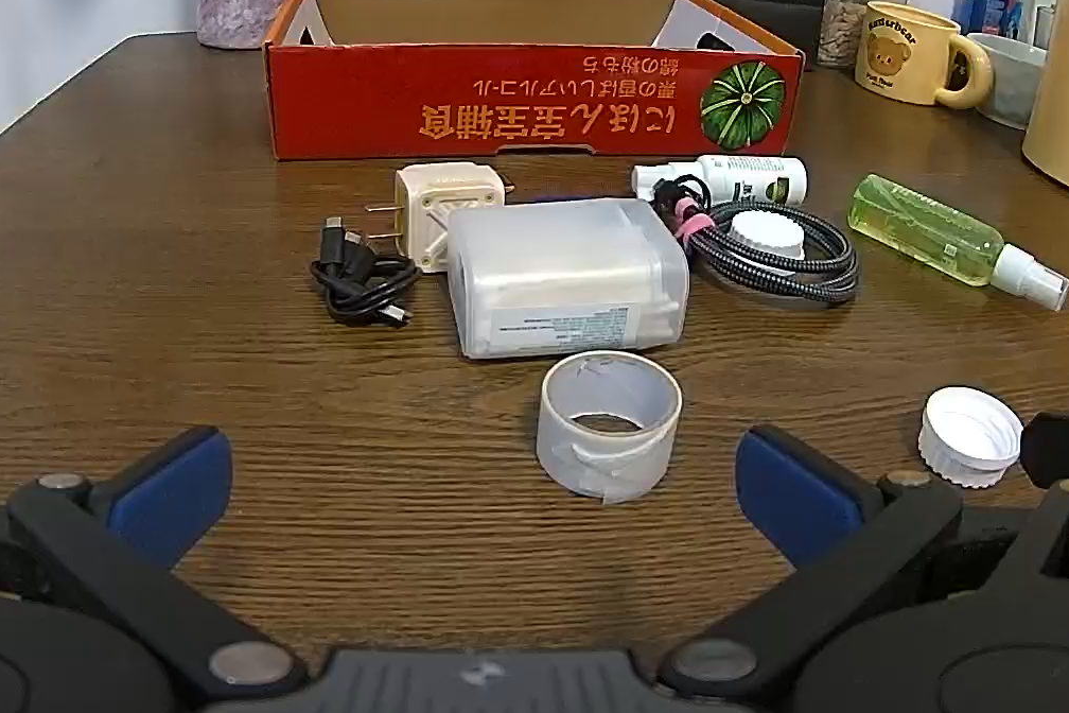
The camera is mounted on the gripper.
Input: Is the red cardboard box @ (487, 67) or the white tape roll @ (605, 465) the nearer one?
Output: the white tape roll
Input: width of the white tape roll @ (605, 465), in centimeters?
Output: about 4.2 cm
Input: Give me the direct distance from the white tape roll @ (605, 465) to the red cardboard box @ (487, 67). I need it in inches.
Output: about 10.8 in
